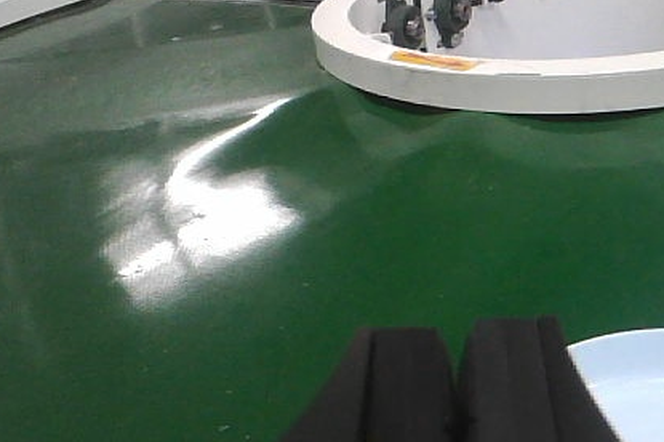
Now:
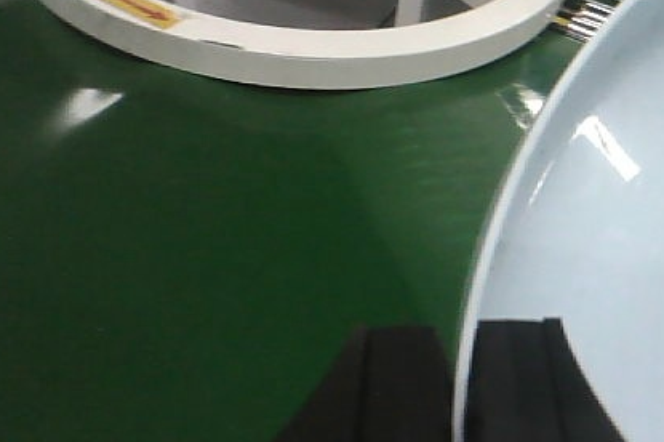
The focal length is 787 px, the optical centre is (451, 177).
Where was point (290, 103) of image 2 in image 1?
[593, 126]
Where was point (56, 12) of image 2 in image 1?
[364, 86]
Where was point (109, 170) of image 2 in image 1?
[426, 185]
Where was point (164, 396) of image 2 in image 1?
hidden
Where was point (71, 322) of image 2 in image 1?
[410, 294]
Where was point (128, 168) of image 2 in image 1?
[444, 183]
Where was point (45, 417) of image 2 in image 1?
hidden
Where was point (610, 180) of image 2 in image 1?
out of view
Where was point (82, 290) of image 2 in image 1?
[416, 270]
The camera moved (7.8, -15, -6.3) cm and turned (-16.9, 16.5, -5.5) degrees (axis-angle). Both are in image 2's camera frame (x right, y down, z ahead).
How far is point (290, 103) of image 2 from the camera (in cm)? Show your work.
In image 1: (593, 126)
Lens distortion: small
With the camera's turn undone = (593, 126) rotated by (16.9, -16.5, 5.5) degrees = (381, -114)
Shift in y = -114 - 103 = -217 px
Pixels from centre = -114 - 177 = -291 px
Depth = (focal length * move down - pixels from centre * move ahead) / shift = (787 * (-15) - (-291) * (-6.3)) / (-217) = (-11805 - 1833.3) / (-217) = -13638.3 / (-217) = 62.8 cm
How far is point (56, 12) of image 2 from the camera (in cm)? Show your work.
In image 1: (364, 86)
Lens distortion: small
With the camera's turn undone = (364, 86) rotated by (16.9, -16.5, 5.5) degrees = (123, -207)
Shift in y = -207 - 12 = -219 px
Pixels from centre = -207 - 177 = -384 px
Depth = (focal length * move down - pixels from centre * move ahead) / shift = (787 * (-15) - (-384) * (-6.3)) / (-219) = (-11805 - 2419.2) / (-219) = -14224.2 / (-219) = 65.0 cm
